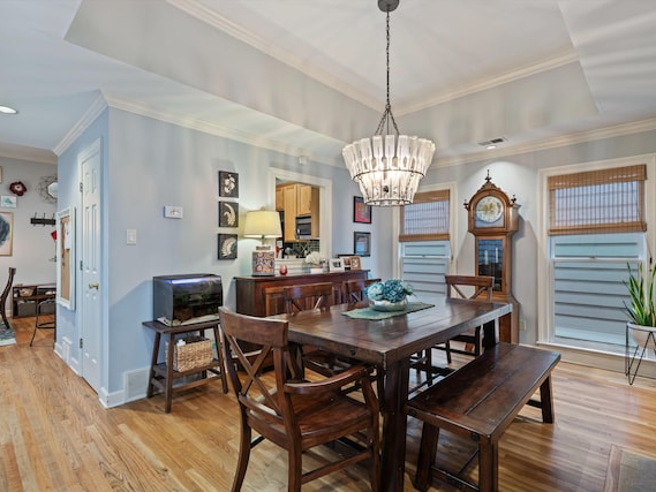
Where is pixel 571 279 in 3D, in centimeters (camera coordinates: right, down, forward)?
(279, 38, 395)

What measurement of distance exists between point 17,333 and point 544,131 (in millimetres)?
7562

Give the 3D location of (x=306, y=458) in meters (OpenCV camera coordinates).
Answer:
(-0.13, 1.29, 2.11)

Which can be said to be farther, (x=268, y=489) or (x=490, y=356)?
(x=490, y=356)

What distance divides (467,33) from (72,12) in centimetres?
296

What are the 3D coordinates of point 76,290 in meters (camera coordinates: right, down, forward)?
(-2.61, 0.47, 3.61)

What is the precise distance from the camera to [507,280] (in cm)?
413

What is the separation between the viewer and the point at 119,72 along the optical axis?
8.20 ft

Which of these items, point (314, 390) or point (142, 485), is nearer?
point (314, 390)

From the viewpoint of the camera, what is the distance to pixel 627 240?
142 inches

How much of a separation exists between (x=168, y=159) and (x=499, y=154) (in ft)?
12.7

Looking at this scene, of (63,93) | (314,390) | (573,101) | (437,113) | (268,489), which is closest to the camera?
(314,390)

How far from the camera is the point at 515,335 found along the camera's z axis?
4070 mm

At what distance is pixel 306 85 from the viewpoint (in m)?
3.70

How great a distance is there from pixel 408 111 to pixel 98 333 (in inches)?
170

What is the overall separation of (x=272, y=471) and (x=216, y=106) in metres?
2.84

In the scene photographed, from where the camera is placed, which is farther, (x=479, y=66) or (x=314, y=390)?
(x=479, y=66)

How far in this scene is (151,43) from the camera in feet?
8.31

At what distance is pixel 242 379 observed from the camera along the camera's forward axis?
138 inches

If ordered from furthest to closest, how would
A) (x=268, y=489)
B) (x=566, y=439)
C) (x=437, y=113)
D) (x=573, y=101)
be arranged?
1. (x=437, y=113)
2. (x=573, y=101)
3. (x=566, y=439)
4. (x=268, y=489)

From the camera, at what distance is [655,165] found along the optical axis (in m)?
3.42

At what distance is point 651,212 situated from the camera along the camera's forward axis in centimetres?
341

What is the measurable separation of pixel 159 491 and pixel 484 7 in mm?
3920
